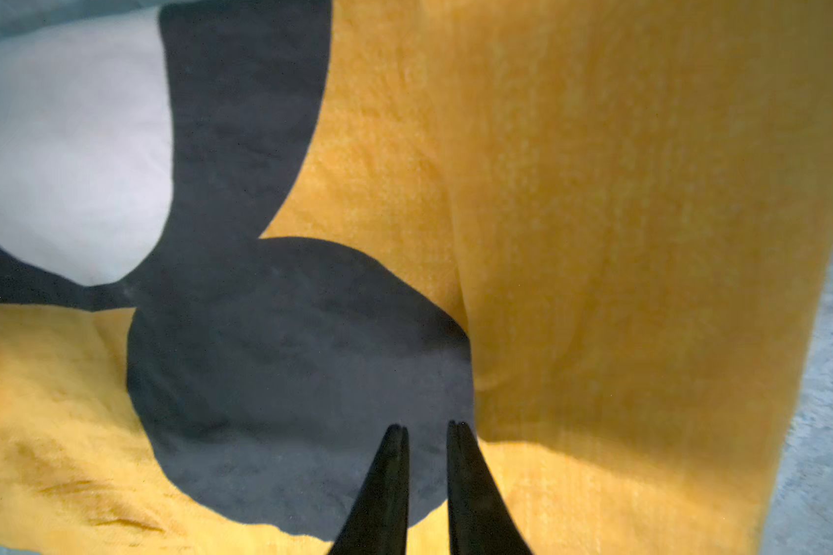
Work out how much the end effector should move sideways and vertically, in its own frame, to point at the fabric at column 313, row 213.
Go 1.4 inches to the left and 2.0 inches up.
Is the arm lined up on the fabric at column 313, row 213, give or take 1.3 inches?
no
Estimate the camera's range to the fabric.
The camera is 4.2 inches from the fabric.
